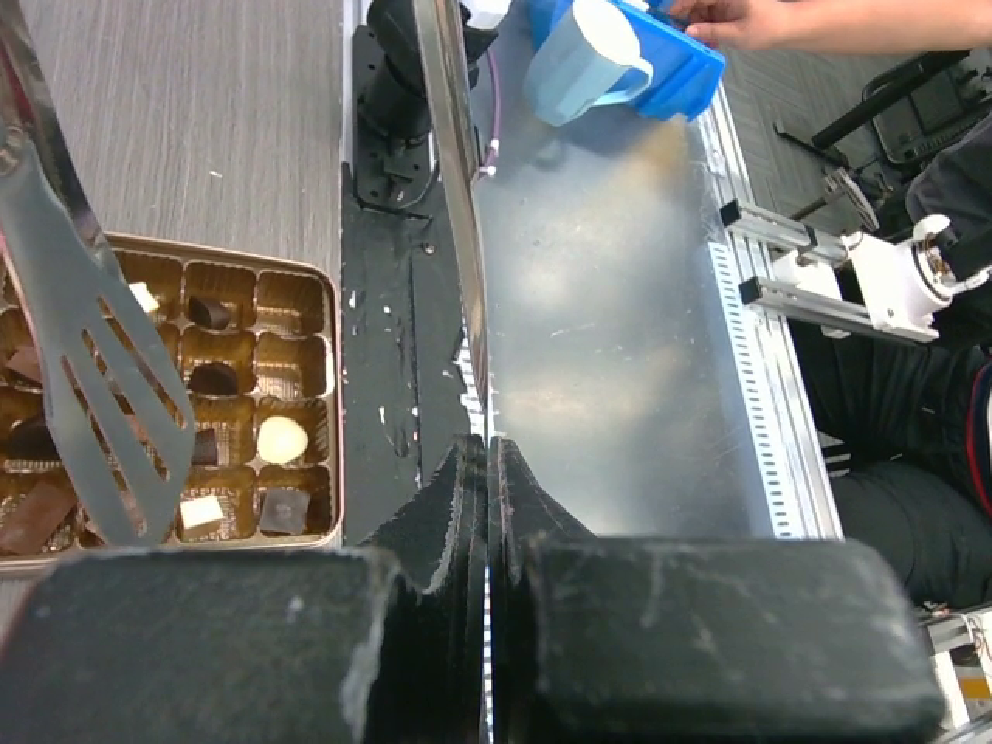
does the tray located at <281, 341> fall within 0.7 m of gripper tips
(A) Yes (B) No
A
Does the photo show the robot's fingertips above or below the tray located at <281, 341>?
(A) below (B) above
A
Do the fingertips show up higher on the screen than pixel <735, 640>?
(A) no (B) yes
B
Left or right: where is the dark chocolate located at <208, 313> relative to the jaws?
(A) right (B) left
B
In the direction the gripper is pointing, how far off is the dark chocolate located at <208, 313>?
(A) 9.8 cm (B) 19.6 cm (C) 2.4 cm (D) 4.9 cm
B
